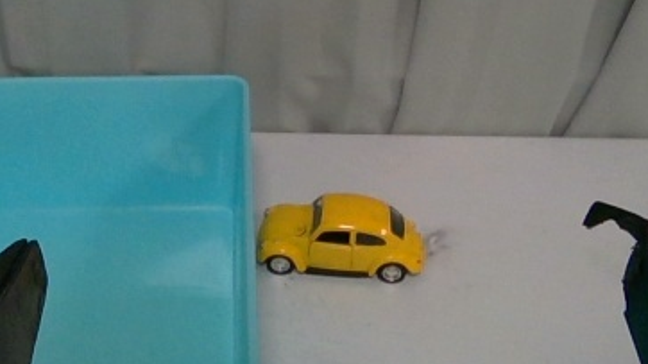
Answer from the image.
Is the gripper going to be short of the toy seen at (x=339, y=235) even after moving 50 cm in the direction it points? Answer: nope
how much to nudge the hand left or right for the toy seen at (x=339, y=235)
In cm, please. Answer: right by 4 cm
